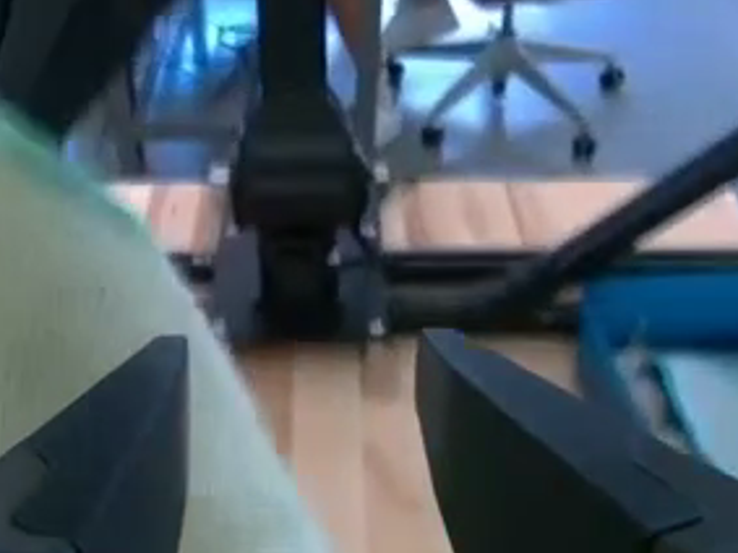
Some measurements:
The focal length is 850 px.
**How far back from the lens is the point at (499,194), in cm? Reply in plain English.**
The camera sees the point at (499,194) at a depth of 74.2cm.

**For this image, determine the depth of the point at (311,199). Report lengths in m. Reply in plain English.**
From the lens, the point at (311,199) is about 0.507m away.

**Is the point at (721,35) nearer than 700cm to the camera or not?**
yes

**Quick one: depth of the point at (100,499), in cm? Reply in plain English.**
The distance from the camera to the point at (100,499) is 6.2cm.

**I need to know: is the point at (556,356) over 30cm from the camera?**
yes

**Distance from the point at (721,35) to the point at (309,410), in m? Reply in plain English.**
The 3D distance between the point at (309,410) and the point at (721,35) comes to 2.583m.

